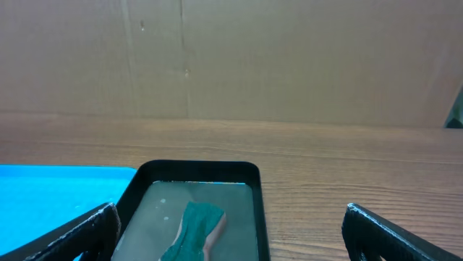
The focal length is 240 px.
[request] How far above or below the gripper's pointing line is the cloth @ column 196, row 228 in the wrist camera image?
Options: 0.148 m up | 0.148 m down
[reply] 0.148 m down
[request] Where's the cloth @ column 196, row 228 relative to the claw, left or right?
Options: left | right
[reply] left
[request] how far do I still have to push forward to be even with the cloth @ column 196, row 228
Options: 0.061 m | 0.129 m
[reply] 0.129 m
